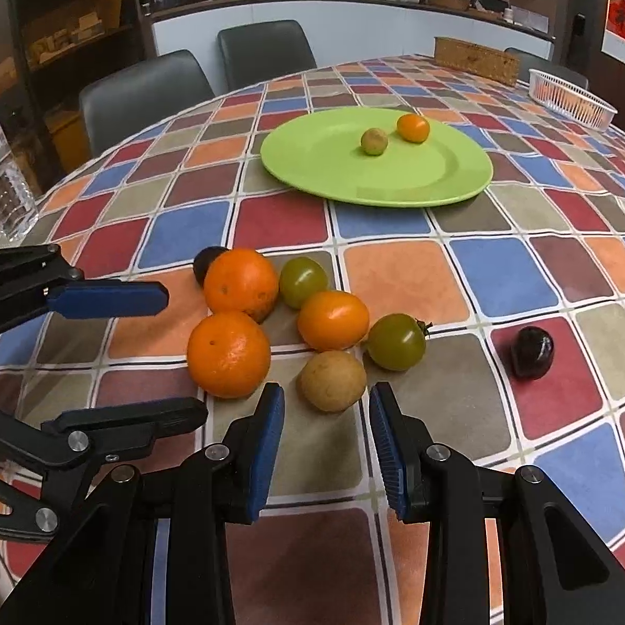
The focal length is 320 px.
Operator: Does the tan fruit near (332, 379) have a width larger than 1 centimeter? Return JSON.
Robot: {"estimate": true}
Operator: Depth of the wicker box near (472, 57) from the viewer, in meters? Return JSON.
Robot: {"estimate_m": 0.645}
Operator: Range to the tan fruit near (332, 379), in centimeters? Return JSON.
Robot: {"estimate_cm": 13.1}
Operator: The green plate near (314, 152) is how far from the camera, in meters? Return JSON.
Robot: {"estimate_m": 0.292}
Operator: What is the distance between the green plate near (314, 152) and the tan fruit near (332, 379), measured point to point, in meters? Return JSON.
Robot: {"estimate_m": 0.241}
